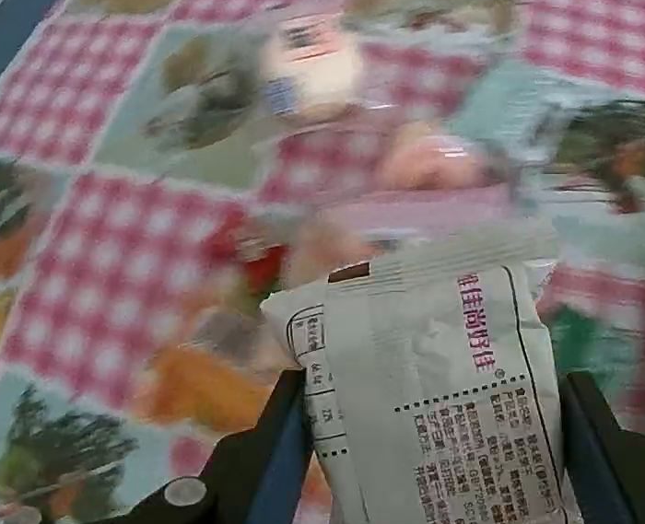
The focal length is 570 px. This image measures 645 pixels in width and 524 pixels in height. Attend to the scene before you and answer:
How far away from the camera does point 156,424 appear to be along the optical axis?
25.9 centimetres

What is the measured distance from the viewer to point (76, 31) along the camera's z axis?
0.39 meters

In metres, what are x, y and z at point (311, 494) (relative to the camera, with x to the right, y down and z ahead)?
(-0.008, 0.102, 0.235)

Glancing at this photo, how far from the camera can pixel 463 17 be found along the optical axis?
33.5 cm

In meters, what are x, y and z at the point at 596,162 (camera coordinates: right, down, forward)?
(0.149, -0.055, 0.280)

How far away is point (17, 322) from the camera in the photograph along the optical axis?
29.3cm

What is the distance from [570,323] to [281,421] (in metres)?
0.17

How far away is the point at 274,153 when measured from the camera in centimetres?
31.3

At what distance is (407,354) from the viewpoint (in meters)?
0.11

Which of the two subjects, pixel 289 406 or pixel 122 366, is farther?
pixel 122 366

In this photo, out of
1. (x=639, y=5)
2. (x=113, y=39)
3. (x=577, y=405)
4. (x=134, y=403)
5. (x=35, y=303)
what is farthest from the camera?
(x=113, y=39)

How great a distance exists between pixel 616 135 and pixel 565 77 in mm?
50

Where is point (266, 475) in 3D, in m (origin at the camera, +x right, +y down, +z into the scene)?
(-0.010, 0.034, 0.086)

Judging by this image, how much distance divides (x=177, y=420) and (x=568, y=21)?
1.095 ft

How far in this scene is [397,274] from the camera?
11.9 centimetres

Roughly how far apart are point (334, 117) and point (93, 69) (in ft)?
0.62

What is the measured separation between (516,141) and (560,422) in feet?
0.64

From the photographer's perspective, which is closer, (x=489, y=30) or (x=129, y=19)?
(x=489, y=30)

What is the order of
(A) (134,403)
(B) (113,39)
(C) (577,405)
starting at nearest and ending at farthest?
(C) (577,405), (A) (134,403), (B) (113,39)

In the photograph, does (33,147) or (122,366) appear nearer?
(122,366)

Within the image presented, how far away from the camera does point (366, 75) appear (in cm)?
30.0

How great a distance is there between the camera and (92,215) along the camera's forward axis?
0.32 meters

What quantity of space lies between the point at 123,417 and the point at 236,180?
0.14 metres
